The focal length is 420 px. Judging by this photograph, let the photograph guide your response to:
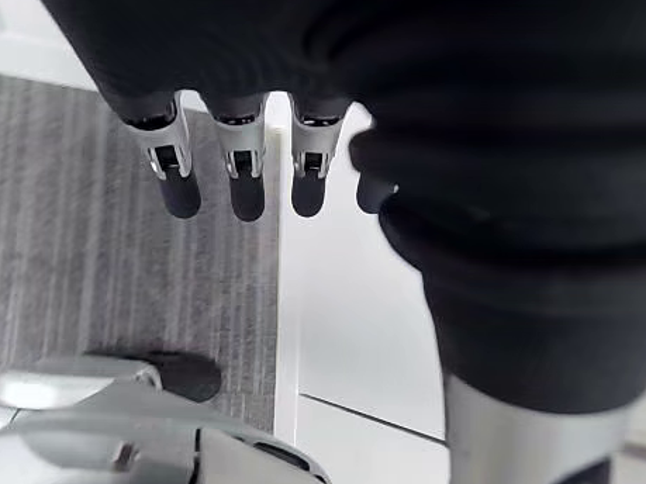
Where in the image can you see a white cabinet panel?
(351, 339)

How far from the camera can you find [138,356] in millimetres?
522

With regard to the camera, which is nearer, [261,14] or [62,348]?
[261,14]

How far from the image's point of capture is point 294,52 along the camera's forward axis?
0.238ft

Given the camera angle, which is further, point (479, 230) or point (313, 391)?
point (313, 391)

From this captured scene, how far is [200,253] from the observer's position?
563mm

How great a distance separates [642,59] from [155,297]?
556mm

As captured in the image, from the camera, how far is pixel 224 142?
161 mm

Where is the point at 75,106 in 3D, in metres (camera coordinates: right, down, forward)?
(-0.315, -0.173, 0.529)

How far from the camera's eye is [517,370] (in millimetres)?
71

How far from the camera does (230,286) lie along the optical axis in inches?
22.58

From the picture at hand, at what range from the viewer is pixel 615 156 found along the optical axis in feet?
0.174

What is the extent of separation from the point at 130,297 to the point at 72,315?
67 mm

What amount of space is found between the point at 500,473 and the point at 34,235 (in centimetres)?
56.2

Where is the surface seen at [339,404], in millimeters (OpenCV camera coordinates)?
(18, 170, 451)

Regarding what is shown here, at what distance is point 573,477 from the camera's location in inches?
3.28

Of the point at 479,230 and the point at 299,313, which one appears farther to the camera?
the point at 299,313

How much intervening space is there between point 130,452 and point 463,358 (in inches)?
3.24
